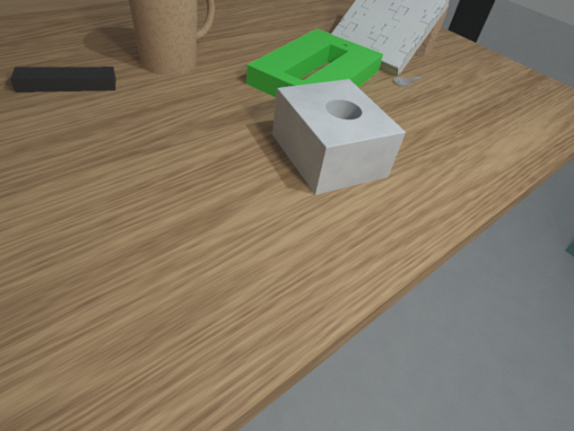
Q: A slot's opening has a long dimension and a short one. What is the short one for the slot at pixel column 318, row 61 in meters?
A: 0.03
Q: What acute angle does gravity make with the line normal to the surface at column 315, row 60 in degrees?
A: 90
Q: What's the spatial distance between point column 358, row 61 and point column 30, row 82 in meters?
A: 0.40
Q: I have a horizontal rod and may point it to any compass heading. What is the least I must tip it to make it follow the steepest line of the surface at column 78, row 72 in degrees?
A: 0
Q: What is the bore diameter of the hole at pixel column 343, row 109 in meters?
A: 0.04
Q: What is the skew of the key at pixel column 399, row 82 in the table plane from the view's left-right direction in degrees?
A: 31
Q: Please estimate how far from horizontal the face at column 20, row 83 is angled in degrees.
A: 89
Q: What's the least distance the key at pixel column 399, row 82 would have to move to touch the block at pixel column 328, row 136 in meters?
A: 0.15
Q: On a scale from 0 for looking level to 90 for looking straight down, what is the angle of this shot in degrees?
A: 45
